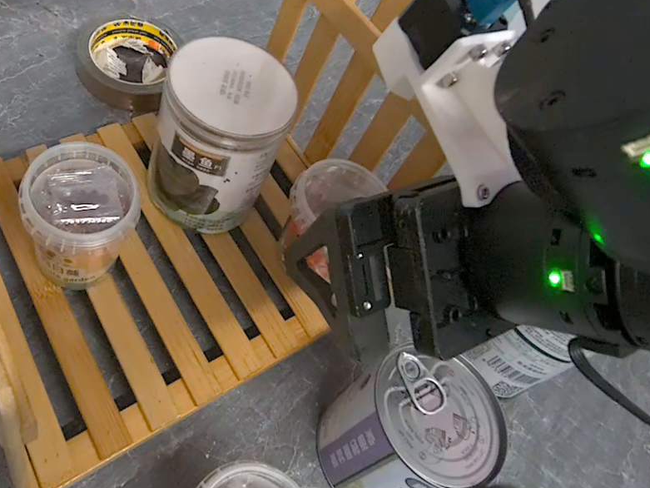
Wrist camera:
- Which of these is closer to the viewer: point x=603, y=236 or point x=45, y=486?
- Point x=603, y=236 is closest.
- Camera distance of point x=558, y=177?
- Point x=558, y=177 sits about 16.4cm away.
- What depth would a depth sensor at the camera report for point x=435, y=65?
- Estimated at 26.2cm.
